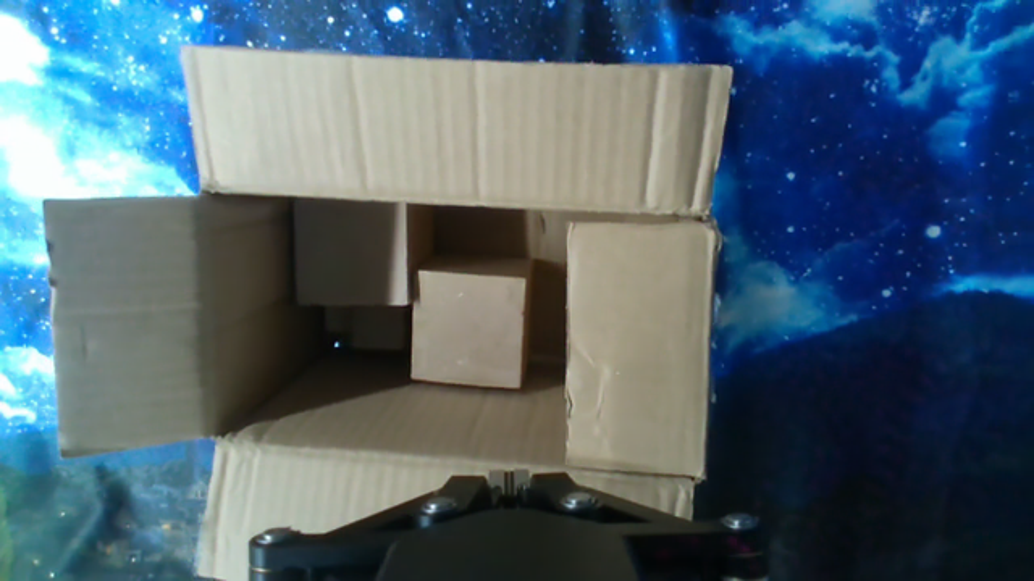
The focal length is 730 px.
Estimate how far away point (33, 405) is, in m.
0.480
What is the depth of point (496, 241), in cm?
42.3
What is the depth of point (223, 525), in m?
0.308
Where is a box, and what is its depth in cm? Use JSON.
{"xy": [561, 150], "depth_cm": 26.5}
